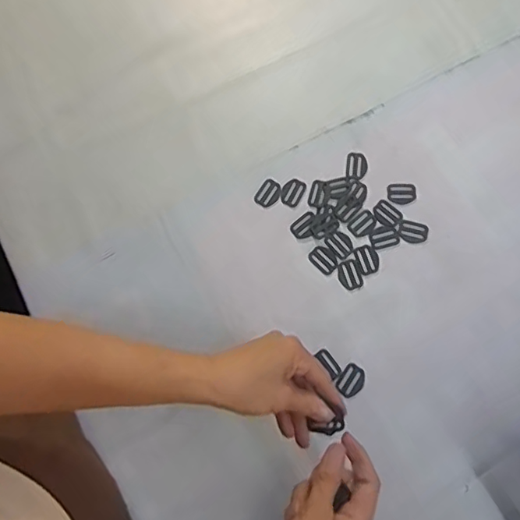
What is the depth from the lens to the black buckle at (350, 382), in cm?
52.2
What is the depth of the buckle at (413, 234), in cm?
56.4
